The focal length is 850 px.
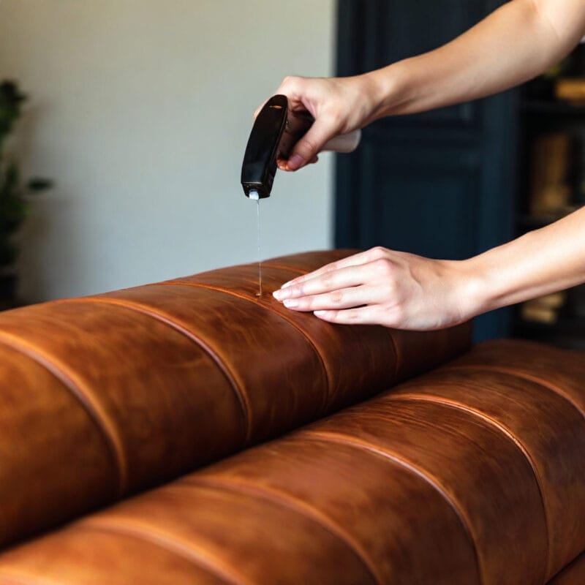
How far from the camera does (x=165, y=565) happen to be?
0.59 metres

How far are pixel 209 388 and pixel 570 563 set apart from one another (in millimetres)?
511

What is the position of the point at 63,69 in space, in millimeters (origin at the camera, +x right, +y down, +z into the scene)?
(-994, -968, 3678)

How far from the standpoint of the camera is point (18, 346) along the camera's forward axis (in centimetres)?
75

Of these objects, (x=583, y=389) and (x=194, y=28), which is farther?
(x=194, y=28)

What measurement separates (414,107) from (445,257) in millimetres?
2342

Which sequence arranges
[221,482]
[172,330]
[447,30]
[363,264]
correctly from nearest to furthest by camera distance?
[221,482] < [172,330] < [363,264] < [447,30]

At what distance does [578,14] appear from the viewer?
1.67 meters

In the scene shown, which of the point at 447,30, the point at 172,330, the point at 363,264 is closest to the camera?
the point at 172,330

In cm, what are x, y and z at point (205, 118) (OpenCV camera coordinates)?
(-39, -79, 381)

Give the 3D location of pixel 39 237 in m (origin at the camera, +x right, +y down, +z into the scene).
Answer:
(-1.14, -0.25, 3.82)

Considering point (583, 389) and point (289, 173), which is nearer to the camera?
point (583, 389)

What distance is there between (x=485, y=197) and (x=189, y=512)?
129 inches

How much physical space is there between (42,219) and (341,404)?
3018mm

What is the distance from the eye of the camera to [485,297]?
3.68 feet

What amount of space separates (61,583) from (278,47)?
347 centimetres

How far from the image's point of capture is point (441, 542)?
760 mm

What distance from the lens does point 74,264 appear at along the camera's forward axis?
385cm

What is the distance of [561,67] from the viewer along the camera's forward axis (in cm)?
388

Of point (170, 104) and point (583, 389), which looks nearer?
point (583, 389)

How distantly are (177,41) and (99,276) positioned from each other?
3.62ft

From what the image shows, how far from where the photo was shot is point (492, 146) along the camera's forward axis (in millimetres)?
3695

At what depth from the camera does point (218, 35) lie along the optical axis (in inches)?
148
